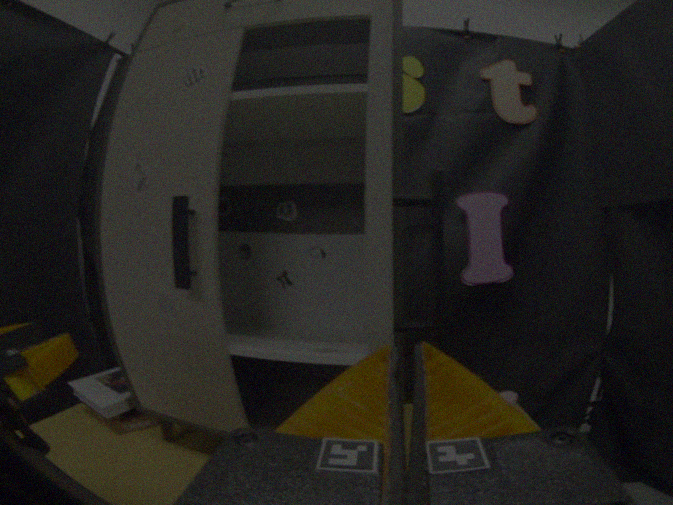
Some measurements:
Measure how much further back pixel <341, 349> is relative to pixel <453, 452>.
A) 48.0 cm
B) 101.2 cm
A
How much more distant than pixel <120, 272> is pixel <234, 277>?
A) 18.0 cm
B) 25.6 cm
B
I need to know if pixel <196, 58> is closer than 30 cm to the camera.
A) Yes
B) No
B
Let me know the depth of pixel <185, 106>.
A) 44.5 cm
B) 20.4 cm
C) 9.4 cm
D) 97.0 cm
A
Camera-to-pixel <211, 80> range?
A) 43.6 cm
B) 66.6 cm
A
